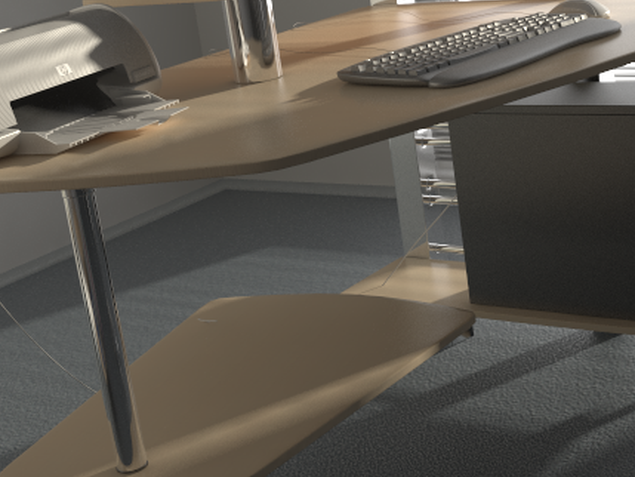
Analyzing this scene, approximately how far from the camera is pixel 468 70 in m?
1.87

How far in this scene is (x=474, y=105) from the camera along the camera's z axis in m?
1.73

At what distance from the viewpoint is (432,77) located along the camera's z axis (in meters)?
1.86

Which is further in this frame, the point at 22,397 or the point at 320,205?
the point at 320,205

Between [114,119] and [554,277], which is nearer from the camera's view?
[114,119]

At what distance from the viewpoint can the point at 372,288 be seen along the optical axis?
9.50 feet

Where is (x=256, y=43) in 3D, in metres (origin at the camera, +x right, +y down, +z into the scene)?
(-0.10, -0.31, 2.10)

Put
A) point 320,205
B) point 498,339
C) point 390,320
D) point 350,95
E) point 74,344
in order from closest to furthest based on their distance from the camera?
point 350,95, point 390,320, point 498,339, point 74,344, point 320,205

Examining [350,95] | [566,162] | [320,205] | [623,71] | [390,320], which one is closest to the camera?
[350,95]

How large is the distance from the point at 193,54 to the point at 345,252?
1121 millimetres

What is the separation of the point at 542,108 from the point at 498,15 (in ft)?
0.64

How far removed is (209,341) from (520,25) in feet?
2.51

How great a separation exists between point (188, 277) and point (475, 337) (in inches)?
39.9

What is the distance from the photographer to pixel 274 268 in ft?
11.8

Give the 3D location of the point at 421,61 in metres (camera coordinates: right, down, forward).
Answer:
(0.16, -0.26, 1.95)

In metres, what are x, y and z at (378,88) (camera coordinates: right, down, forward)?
(0.09, -0.22, 1.92)

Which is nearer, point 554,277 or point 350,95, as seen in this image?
point 350,95

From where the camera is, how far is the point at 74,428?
2.04m

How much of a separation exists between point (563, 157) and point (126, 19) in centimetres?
89

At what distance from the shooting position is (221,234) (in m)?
3.99

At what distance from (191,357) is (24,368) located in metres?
1.01

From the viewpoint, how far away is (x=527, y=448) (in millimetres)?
2363

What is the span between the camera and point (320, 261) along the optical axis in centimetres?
359
